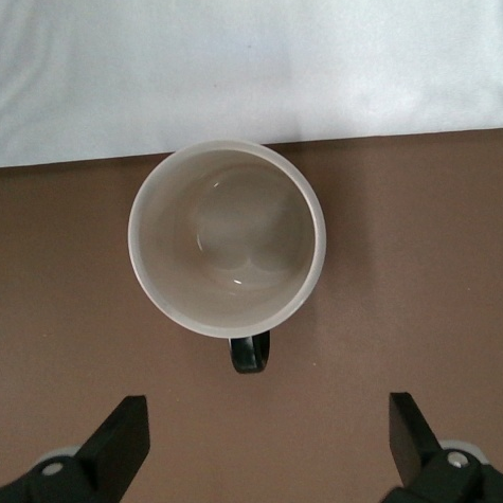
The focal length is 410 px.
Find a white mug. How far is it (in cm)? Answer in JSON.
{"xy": [227, 235], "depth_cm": 27.9}
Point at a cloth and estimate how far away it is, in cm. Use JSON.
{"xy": [273, 68], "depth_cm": 26.5}
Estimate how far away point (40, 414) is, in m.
0.298
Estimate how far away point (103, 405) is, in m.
0.295
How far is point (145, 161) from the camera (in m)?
0.276
